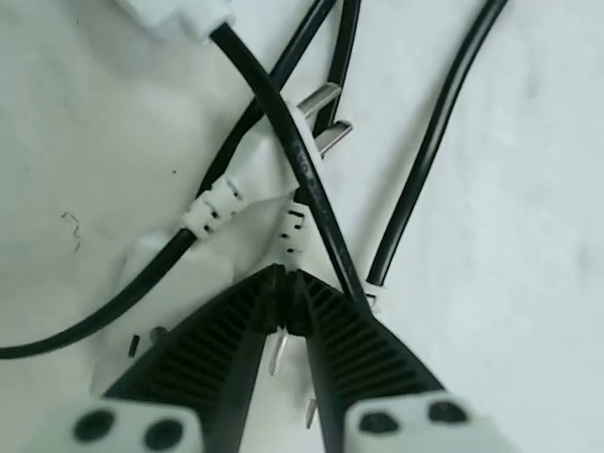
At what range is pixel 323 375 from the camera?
90 millimetres

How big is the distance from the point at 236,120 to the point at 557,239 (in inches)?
4.18

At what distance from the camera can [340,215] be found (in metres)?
0.129

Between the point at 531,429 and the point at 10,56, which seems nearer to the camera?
the point at 10,56

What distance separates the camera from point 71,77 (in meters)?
0.118

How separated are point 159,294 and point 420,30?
10.4 centimetres

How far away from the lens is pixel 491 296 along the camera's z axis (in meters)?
0.138

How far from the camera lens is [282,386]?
0.139 meters

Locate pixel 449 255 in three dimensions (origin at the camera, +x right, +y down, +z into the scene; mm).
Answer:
(44, 9, 134)

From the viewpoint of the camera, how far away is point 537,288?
138 mm

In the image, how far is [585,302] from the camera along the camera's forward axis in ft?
0.459

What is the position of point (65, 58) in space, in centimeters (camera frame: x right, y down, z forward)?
(-6.7, -4.6, 11.7)

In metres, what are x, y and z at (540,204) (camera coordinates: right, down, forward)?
(0.071, -0.007, 0.133)

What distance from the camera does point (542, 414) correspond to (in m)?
0.147

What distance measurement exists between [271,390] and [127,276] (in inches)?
2.30

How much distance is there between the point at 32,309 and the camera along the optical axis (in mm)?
129

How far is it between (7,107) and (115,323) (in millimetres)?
67

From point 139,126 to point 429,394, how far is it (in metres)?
0.102

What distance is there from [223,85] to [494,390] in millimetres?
131
